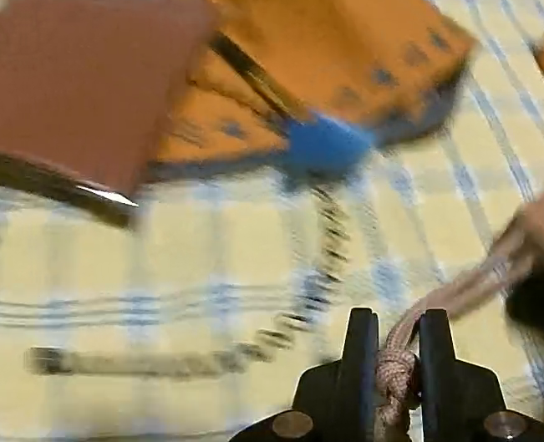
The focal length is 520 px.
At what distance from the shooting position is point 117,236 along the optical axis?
0.179 metres

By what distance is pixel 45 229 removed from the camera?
6.99 inches

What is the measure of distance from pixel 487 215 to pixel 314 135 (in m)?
0.078

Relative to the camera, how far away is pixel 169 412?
146 mm

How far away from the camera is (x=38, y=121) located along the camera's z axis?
17.5 centimetres

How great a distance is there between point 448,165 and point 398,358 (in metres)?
0.116

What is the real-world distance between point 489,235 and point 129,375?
144 mm

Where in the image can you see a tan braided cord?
(396, 374)

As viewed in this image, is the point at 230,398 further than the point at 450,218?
No

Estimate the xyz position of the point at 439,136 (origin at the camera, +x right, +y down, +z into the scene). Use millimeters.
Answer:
(74, -38, 221)

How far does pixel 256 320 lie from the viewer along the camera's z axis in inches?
6.46

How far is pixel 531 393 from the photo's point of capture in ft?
0.505

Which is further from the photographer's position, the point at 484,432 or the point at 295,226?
the point at 295,226

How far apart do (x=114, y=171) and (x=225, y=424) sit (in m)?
0.087

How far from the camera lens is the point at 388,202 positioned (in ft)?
0.635

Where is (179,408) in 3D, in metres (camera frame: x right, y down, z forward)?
(-0.030, 0.056, 0.147)

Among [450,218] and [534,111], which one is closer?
[450,218]

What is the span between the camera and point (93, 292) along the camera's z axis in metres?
0.166
